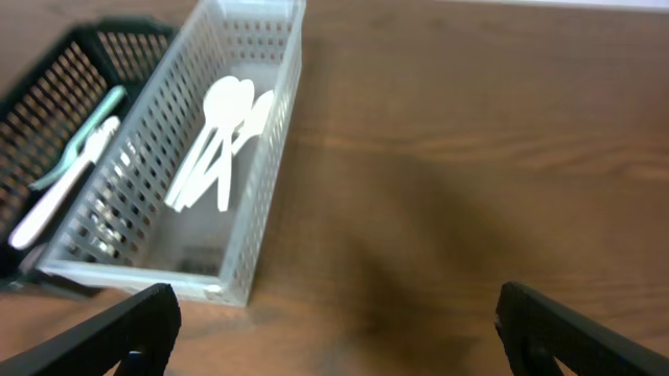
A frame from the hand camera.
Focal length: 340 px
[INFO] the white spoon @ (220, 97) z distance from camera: 388 mm
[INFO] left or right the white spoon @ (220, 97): left
